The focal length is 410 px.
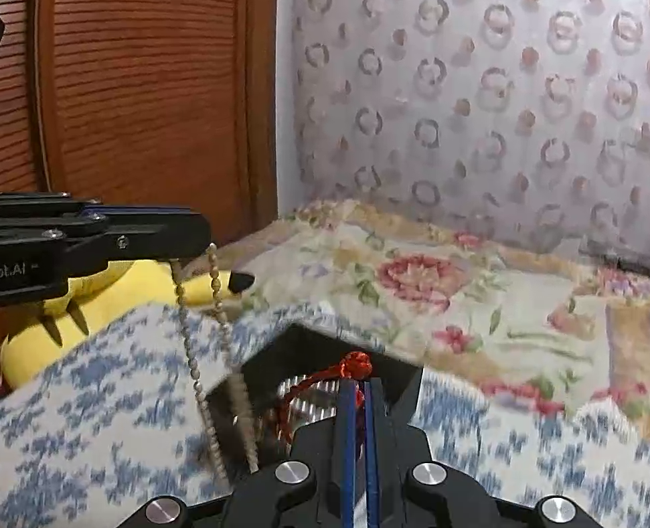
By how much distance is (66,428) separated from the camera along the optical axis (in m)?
0.317

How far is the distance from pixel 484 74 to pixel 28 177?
1875 mm

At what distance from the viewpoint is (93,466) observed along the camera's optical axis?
0.281m

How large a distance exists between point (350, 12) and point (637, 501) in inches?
89.85

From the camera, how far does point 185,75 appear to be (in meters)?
1.063

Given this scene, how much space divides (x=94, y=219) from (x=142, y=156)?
1.012m

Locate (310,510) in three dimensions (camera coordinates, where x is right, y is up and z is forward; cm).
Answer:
(-0.4, -4.8, 7.0)

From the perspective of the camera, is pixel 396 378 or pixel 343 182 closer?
pixel 396 378

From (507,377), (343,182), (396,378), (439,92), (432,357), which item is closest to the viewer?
(396,378)

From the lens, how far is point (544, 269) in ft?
3.896

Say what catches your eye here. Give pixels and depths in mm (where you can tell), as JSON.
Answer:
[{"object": "black jewelry box", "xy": [294, 354], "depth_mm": 380}, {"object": "slatted wooden door", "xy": [127, 39], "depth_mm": 845}, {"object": "blue-flowered quilt", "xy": [94, 427], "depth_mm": 321}, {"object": "necklace", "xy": [221, 367]}, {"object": "red cord bracelet", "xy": [355, 367]}]

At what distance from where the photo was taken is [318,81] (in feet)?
7.041

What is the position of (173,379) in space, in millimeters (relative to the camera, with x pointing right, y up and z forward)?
(-155, -114, 386)

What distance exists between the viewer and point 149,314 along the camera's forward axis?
496 mm

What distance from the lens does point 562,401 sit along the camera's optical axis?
674mm

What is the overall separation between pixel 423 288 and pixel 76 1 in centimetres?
116.3

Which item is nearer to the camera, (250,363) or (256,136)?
(250,363)

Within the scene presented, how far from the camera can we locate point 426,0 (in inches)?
67.27
